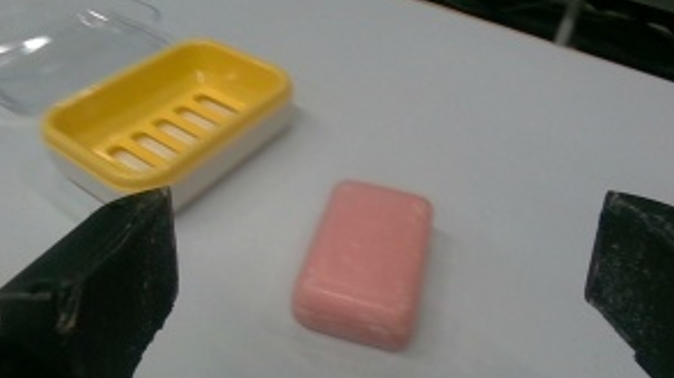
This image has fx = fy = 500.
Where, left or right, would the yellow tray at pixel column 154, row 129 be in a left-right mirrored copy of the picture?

right

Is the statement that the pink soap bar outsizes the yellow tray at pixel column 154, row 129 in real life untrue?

yes

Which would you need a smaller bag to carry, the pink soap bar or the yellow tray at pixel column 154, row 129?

the pink soap bar

